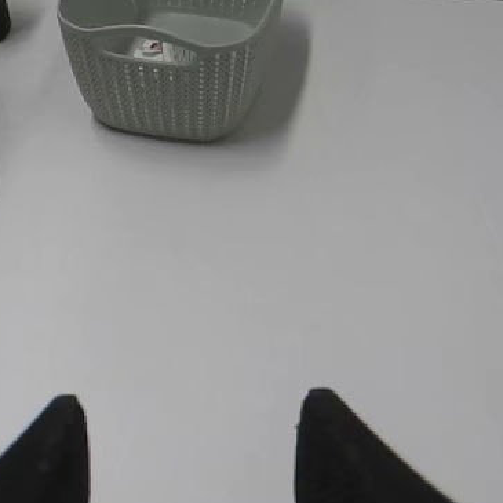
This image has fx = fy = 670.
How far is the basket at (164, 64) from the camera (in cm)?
47.9
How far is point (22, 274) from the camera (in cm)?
43.4
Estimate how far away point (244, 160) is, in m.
0.502
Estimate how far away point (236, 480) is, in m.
0.349
